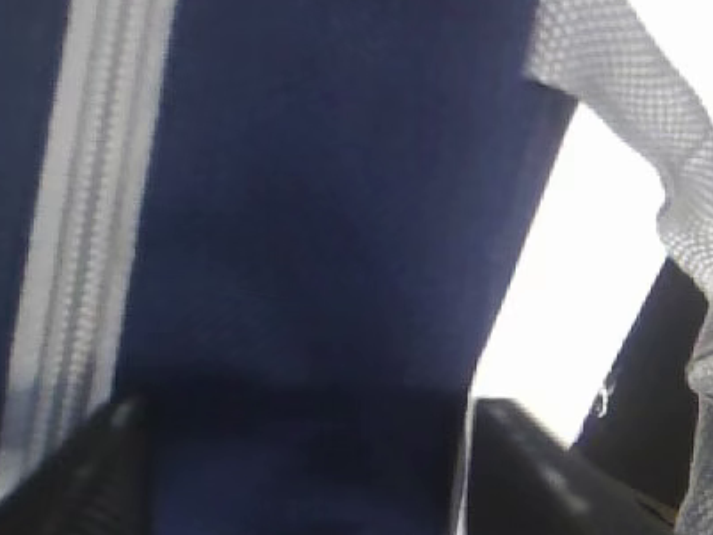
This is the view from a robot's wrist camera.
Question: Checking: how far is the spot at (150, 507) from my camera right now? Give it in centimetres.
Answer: 11.9

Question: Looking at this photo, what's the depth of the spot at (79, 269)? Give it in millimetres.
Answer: 119

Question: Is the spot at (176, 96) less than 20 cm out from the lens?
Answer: yes

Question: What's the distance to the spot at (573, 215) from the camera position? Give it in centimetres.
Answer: 34.0

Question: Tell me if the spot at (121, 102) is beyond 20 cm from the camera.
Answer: no

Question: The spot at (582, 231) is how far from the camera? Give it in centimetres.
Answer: 34.0

